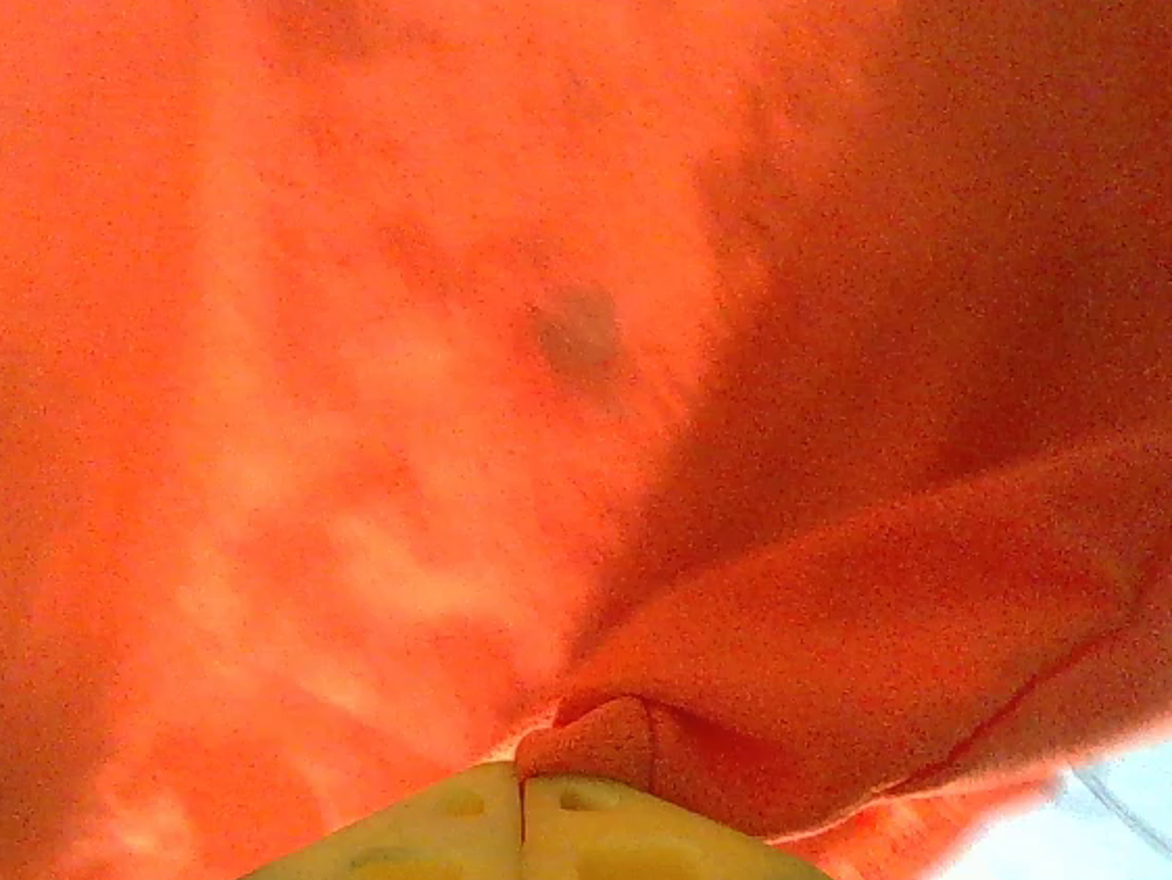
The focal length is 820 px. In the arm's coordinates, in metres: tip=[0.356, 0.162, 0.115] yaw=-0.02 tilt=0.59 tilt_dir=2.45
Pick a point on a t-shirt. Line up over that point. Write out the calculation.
T-shirt: pixel (361, 411)
Going straight down, the gripper lands at: (726, 616)
Error right in the picture ≈ -0.097 m
Error up in the picture ≈ 0.049 m
Picture right, in the arm's axes = (cos(yaw), sin(yaw)) = (cos(-0.02), sin(-0.02)) = (1.000, -0.020)
Picture up, in the arm's axes = (-sin(yaw), cos(yaw)) = (0.020, 1.000)
Move = error right × picture right + error up × picture up = -0.097 × (1.000, -0.020) + 0.049 × (0.020, 1.000) = (-0.096, 0.051) m
Target = tip + move = (0.356, 0.162) + (-0.096, 0.051) = (0.260, 0.213) m
Distance to move = √((-0.096)² + 0.051²) = 0.109 m
Lined up before the move (within 0.02 m)? 0.109 ≥ 0.02, so no
